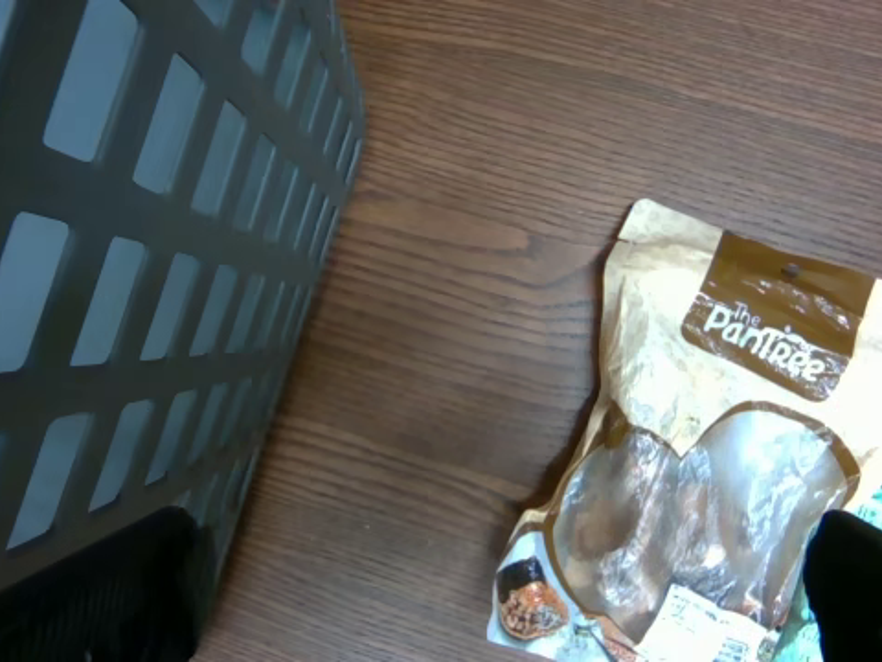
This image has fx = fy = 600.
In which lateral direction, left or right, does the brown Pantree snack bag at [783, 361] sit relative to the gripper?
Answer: right
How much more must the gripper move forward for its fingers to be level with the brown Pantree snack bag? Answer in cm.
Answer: around 15.9 centimetres
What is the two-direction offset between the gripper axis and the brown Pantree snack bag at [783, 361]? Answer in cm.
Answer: right by 13.0 centimetres and down by 5.4 centimetres
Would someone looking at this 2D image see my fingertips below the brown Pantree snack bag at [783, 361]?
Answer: yes
